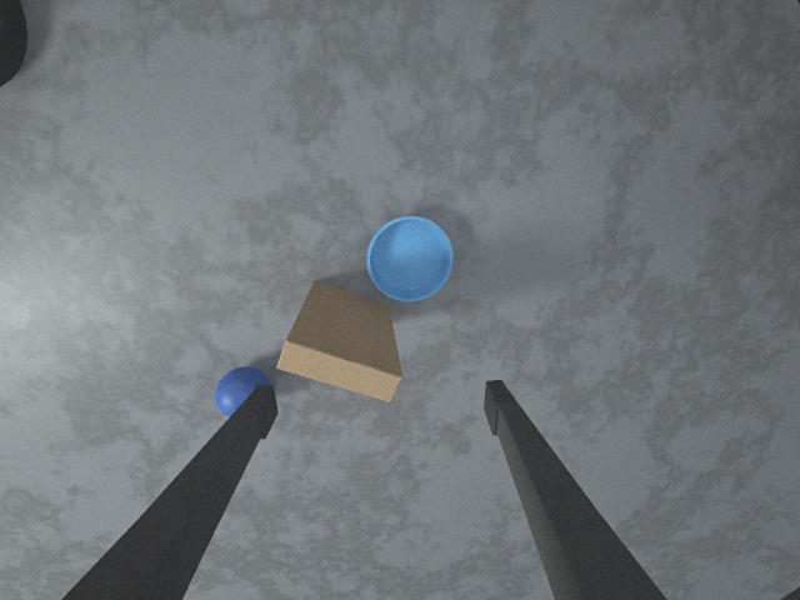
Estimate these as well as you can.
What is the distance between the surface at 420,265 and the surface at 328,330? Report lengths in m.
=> 0.11 meters
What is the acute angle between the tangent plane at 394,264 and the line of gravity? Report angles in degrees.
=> 90 degrees
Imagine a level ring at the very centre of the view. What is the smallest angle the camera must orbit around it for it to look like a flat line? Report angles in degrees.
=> 70 degrees
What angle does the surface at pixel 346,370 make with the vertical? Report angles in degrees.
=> 90 degrees
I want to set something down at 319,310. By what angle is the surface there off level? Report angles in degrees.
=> 90 degrees
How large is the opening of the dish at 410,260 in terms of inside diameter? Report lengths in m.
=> 0.06 meters
